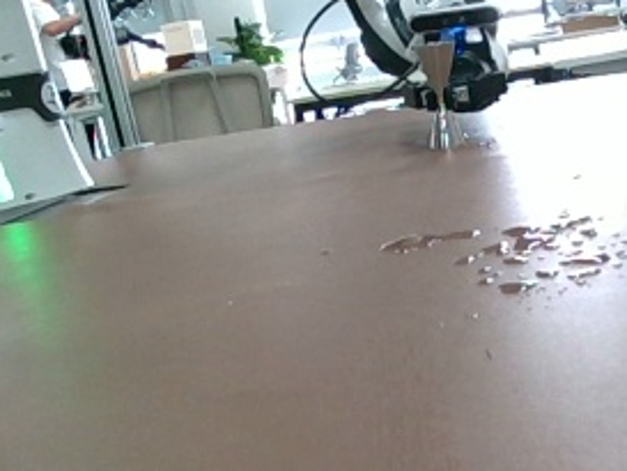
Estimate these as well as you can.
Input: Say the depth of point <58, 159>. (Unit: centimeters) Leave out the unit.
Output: 110.0
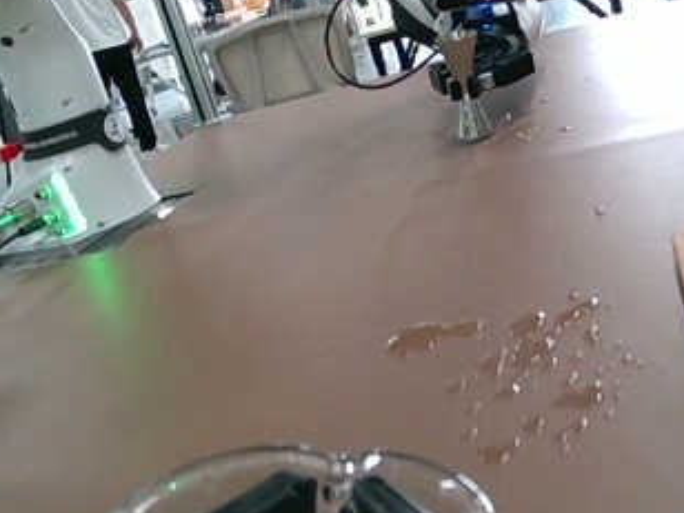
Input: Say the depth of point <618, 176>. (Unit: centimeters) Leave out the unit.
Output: 71.0
